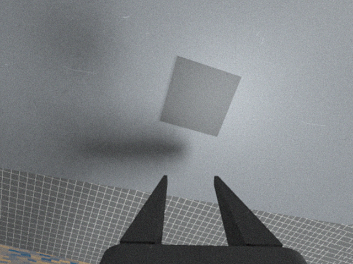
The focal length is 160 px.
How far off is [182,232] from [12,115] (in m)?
0.295

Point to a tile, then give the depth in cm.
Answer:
[198, 97], 19.4 cm

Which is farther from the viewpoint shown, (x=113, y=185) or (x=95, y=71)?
(x=113, y=185)

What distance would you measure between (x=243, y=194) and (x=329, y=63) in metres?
0.200

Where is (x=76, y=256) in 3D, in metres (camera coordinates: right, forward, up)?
(-0.177, 0.284, -0.221)

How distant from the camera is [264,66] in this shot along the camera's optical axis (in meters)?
0.186

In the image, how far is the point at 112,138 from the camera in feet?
0.691

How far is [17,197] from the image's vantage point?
0.784ft

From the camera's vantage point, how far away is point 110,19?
0.548ft

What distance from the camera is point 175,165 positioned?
0.742 ft

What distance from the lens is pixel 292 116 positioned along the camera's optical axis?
0.207 m

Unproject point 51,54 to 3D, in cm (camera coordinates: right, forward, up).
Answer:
(-13.8, 17.6, 8.5)

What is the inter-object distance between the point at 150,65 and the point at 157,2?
60 mm

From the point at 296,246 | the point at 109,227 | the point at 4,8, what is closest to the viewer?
the point at 4,8

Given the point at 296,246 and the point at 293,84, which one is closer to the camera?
the point at 293,84

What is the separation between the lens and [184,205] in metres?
0.252

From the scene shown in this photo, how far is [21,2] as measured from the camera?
160 mm

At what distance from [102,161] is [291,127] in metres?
0.258
